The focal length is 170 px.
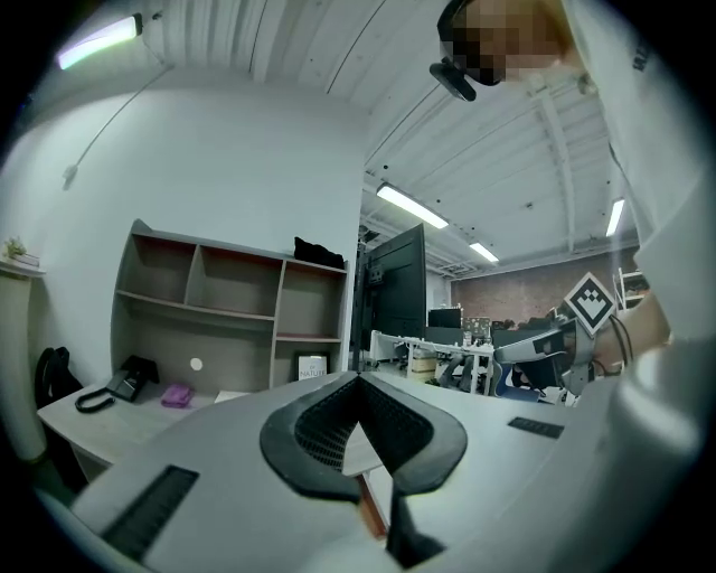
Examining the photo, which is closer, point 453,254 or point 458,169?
point 458,169

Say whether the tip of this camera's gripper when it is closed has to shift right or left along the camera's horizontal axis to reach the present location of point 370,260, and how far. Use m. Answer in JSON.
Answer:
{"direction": "right", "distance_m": 0.111}

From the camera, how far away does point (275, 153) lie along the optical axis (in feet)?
2.27

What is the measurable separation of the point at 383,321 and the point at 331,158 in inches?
43.77

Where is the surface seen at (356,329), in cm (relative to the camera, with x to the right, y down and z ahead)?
(-0.2, 32.8, 120.2)

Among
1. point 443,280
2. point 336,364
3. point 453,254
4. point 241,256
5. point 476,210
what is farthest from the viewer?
point 443,280

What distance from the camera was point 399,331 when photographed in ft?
3.27

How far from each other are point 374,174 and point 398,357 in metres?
3.47

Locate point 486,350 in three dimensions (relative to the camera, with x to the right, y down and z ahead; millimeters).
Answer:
(1567, 801, 1658)

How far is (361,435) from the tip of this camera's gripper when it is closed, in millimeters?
501

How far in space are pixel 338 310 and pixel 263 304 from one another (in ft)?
1.01

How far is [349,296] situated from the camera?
2.660ft

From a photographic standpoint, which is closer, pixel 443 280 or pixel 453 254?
pixel 453 254

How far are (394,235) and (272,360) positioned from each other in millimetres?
3045

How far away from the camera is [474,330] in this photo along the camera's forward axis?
1.97 meters

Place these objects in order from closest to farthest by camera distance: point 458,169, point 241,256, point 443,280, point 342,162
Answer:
point 241,256 → point 342,162 → point 458,169 → point 443,280

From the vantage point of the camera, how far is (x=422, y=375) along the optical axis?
2538 mm

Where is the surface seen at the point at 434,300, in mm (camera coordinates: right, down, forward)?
(2109, 424, 4280)

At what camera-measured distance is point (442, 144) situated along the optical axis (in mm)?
1336

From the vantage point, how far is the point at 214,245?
1.490 feet

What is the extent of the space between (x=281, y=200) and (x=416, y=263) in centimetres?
80.1

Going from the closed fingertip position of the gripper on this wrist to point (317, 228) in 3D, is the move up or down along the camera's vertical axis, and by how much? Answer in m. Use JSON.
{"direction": "up", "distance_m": 0.322}

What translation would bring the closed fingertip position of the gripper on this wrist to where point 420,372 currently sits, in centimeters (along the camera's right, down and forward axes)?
(105.9, 141.7, 242.6)

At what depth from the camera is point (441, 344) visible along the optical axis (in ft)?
7.31

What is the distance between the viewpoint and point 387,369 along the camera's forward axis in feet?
10.89

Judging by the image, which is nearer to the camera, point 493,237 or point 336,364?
point 336,364

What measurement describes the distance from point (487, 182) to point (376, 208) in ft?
5.25
